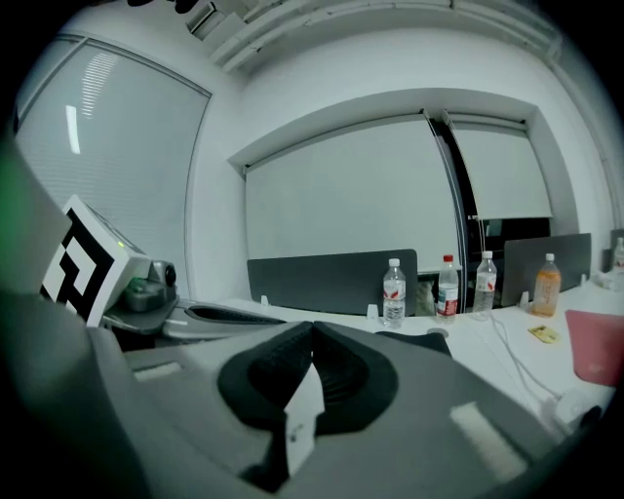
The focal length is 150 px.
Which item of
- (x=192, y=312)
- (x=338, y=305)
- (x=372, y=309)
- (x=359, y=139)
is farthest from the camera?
(x=359, y=139)

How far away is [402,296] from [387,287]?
0.179ft

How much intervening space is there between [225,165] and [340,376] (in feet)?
4.282

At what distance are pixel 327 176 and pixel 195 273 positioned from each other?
941 millimetres

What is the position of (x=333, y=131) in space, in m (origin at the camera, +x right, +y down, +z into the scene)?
(0.133, -0.714, 0.750)

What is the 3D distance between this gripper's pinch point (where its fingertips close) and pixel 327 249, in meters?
0.683

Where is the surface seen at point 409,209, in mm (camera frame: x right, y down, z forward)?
(458, -186, 608)

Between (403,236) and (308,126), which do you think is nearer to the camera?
(403,236)

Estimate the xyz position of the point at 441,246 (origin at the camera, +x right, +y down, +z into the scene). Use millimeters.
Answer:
(595, -10, 549)

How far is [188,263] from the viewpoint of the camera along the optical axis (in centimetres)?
69.4

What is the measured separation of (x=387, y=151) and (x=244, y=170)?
1.049 m

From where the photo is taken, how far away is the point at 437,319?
0.380 meters

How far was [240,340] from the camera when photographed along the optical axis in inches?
2.65

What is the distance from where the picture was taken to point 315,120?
69.3 centimetres

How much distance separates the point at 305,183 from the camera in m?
0.830

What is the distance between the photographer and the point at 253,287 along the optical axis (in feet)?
2.533

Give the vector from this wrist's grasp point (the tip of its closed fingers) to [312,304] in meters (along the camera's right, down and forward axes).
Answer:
(0.009, 0.193, 0.511)

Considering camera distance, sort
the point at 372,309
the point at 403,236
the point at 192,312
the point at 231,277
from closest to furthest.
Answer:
the point at 192,312 → the point at 372,309 → the point at 403,236 → the point at 231,277

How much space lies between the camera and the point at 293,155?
86.5 centimetres

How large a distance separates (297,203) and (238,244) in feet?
1.793

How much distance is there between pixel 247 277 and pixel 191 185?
29.43 inches

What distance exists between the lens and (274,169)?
92.9 cm

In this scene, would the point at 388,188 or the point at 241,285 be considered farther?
the point at 241,285

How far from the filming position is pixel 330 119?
0.686 meters

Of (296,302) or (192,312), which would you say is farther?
(296,302)

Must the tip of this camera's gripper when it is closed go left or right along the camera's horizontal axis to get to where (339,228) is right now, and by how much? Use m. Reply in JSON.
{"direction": "right", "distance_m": 0.151}

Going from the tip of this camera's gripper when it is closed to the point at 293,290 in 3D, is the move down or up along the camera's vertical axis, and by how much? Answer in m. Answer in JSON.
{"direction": "down", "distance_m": 0.142}
